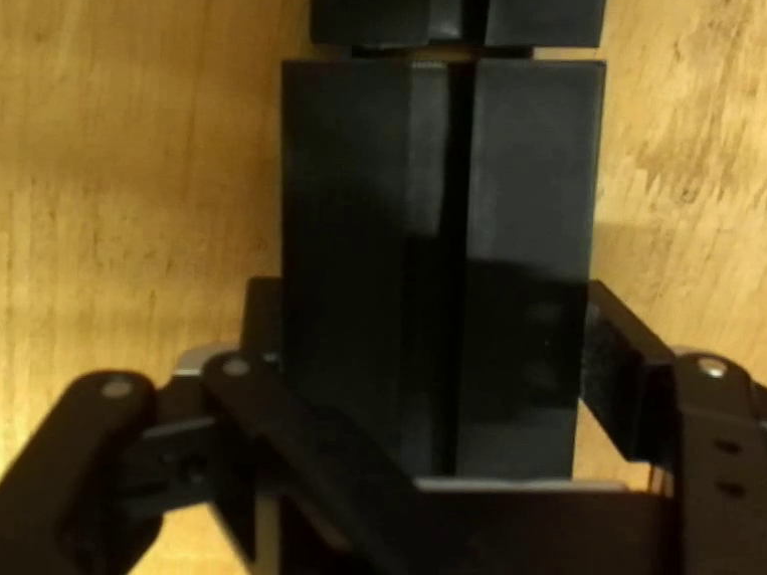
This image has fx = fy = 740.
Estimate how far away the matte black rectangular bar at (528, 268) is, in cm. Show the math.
True size ≈ 2.4 cm
Endpoints: (465, 264), (587, 273)
Apparent size = √((587 − 465)² + (273 − 264)²) = 122 px
Depth = focal length × true size ÷ apparent size = 740 × 2.4 ÷ 122 = 14.6 cm
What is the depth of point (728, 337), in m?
0.20
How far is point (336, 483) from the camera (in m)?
0.09
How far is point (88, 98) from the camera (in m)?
0.18
